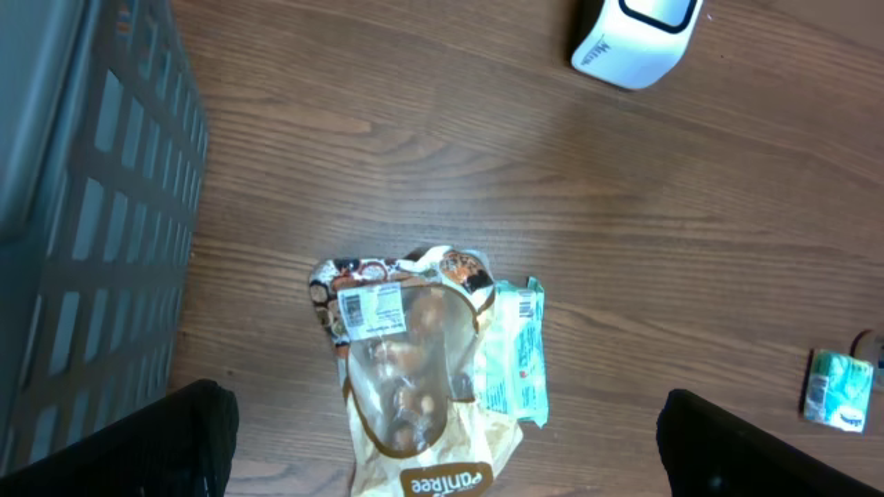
[request] Is the teal packet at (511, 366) or the white barcode label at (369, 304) wider in reality?
(A) the white barcode label
(B) the teal packet
[reply] (B)
[request] Toward the white scanner: must the white barcode label shift left or right in the frame?
(A) right
(B) left
[reply] (A)
[request] If the robot picked up the white barcode label, which horizontal direction would it need to carry it to reach the teal packet?
(A) right
(B) left
[reply] (A)
[request] Going by the picture alone, is the teal packet up or down from the white scanner? Choose one.
(A) up
(B) down
[reply] (B)
[request] Going by the picture alone, is the white barcode label up or down from the white scanner? Choose one.
(A) up
(B) down
[reply] (B)
